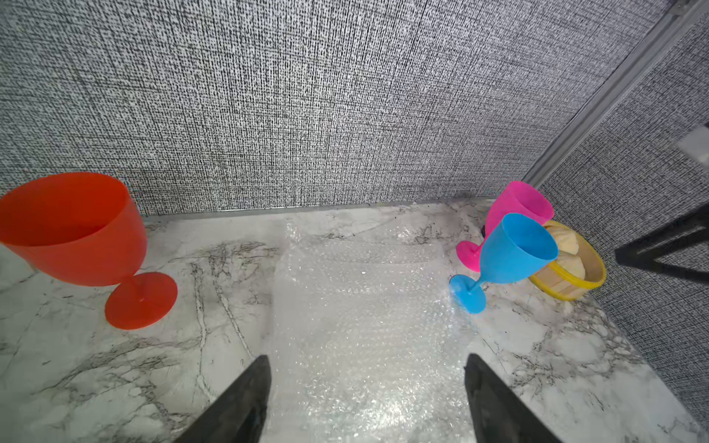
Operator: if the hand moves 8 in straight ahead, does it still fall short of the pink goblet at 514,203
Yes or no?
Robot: Yes
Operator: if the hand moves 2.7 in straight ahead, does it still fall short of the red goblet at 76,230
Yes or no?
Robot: Yes
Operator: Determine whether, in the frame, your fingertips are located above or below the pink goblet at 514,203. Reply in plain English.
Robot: In the frame, the fingertips are below the pink goblet at 514,203.
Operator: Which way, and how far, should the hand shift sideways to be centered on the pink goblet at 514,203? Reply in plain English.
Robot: The arm's lateral step to align the jaws with the pink goblet at 514,203 is 0.243 m right.
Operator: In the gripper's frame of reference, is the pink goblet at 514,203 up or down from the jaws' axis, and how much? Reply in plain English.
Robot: In gripper coordinates, the vertical correction needed to align with the pink goblet at 514,203 is 0.061 m down.
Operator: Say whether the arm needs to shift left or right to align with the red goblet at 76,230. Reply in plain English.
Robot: To grasp the red goblet at 76,230, the jaws have to slide left.
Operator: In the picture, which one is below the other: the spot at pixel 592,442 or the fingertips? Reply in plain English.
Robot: In the picture, the spot at pixel 592,442 is below the fingertips.
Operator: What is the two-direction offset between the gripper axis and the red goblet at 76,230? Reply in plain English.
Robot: To line the gripper up with the red goblet at 76,230 in its own frame, it should move 0.275 m left and 0.022 m down.
